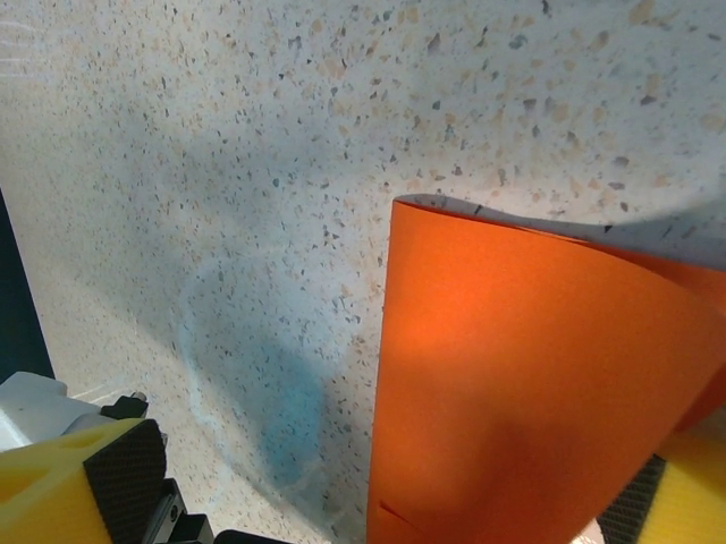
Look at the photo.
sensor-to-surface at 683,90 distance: 0.07 m.
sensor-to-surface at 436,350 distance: 0.11 m.
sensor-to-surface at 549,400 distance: 0.09 m.
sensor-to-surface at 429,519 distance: 0.13 m.
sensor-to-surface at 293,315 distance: 0.16 m.
